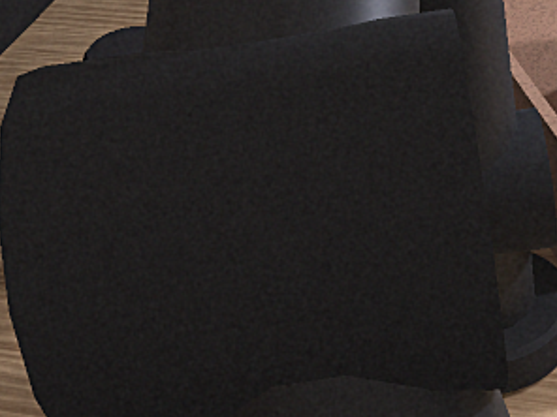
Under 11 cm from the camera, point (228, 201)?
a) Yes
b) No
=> b)
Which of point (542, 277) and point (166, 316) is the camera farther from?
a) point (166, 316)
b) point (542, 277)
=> b)
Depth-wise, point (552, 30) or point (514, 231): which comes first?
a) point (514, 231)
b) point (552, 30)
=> a)
